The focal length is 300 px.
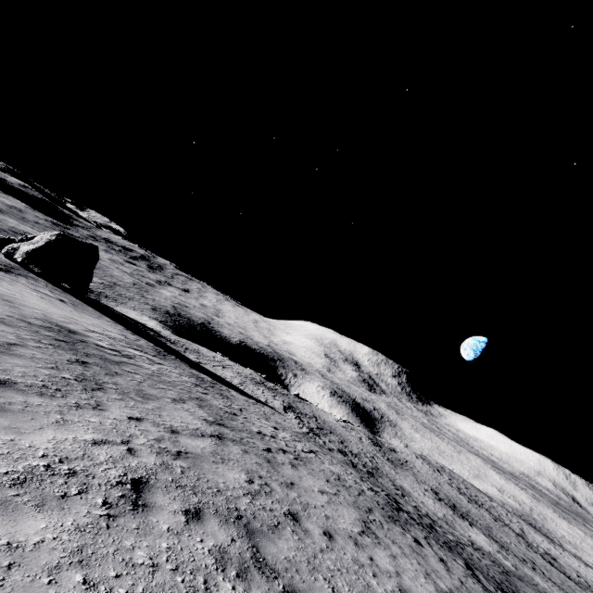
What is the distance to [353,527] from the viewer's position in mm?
8938

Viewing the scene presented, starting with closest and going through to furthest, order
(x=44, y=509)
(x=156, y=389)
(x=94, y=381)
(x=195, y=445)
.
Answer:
(x=44, y=509) → (x=195, y=445) → (x=94, y=381) → (x=156, y=389)

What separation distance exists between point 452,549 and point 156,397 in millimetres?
16368

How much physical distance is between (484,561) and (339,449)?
17.1 meters

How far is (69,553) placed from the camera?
2996 millimetres

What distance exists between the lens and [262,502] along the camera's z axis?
6980 mm

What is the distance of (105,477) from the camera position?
4.60 metres

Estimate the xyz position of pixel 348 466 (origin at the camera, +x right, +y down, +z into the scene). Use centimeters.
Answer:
(452, 1469, 2562)

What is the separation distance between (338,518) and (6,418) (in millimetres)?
8745

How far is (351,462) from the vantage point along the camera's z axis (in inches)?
1180

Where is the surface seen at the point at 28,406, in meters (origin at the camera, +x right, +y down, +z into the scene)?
(-5.23, 2.14, 5.78)

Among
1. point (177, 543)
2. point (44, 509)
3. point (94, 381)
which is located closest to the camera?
point (44, 509)

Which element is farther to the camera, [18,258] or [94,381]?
[18,258]

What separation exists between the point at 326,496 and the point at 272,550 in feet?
21.1

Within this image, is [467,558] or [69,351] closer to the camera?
[69,351]

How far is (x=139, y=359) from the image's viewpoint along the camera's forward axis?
17.5 m

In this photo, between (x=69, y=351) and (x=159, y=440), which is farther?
(x=69, y=351)

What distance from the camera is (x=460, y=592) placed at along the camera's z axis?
869 centimetres

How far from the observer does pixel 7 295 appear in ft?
53.4

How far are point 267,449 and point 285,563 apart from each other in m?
8.08

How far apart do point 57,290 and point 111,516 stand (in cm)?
3330

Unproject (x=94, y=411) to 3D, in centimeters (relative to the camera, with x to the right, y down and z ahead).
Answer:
(-488, 278, 715)

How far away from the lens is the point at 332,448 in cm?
3194
